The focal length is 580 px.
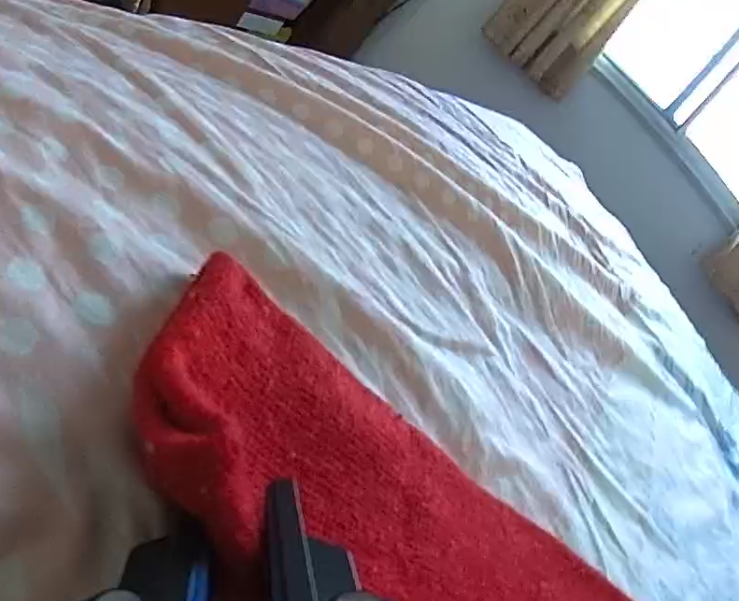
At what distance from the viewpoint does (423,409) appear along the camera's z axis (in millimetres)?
197

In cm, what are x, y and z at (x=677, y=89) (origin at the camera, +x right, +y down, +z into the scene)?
(123.9, -82.1, 189.3)

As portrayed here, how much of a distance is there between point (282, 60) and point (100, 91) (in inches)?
7.85

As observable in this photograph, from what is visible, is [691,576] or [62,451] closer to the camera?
[62,451]

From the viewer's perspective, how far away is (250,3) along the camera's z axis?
1602 millimetres

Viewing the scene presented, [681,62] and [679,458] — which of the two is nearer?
[679,458]

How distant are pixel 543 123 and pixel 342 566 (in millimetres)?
2236

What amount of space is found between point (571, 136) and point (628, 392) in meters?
1.857

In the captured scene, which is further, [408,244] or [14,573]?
[408,244]

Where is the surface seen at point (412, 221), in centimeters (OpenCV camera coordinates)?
(2.3, -4.1, 29.7)

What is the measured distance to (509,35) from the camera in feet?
6.406

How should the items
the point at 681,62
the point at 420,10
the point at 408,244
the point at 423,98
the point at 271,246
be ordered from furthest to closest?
the point at 420,10 → the point at 681,62 → the point at 423,98 → the point at 408,244 → the point at 271,246

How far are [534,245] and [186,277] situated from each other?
0.340m

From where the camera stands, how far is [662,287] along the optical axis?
3.816ft

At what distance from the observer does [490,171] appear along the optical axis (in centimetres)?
50.8

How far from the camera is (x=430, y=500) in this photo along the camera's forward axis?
164 mm

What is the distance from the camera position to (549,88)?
78.05 inches

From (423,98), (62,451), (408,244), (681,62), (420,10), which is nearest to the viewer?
(62,451)

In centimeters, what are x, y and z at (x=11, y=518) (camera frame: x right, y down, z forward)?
(-6.2, 3.9, 8.2)

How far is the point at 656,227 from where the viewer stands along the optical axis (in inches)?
78.29

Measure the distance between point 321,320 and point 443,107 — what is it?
536 millimetres

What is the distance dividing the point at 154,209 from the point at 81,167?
2.6 centimetres

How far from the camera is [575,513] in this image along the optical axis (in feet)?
0.805
